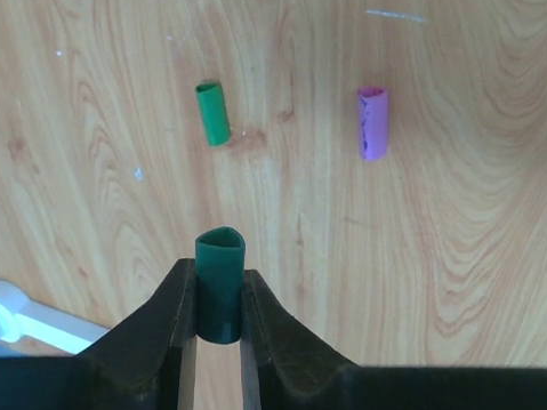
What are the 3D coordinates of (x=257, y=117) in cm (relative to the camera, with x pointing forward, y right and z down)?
(24.5, -0.9, -4.3)

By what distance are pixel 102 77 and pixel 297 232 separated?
0.139m

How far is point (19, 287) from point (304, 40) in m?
0.376

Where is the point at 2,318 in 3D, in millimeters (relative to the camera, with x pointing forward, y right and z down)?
(436, -254, 106)

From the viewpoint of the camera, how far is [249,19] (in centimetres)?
21.8

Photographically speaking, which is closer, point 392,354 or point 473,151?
point 473,151

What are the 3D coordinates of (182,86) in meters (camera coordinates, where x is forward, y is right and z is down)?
(0.251, -0.048, -0.061)

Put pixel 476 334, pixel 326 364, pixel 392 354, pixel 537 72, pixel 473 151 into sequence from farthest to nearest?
1. pixel 392 354
2. pixel 476 334
3. pixel 473 151
4. pixel 537 72
5. pixel 326 364

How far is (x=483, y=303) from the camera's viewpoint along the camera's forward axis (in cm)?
25.6

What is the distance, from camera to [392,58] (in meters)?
0.206

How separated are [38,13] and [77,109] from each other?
5.7cm

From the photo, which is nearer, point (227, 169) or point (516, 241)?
point (516, 241)

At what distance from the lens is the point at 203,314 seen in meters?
0.126

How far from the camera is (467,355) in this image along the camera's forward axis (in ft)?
0.915

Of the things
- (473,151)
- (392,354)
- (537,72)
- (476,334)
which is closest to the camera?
(537,72)

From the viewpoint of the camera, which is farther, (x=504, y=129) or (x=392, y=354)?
(x=392, y=354)

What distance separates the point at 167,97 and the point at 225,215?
0.076 meters

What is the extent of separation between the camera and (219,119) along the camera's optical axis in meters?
0.247

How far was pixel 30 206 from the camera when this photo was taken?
14.44 inches

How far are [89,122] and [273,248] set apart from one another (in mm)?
135

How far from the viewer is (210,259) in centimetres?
12.2

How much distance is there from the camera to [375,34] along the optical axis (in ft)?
0.667

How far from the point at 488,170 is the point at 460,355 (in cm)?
11.7
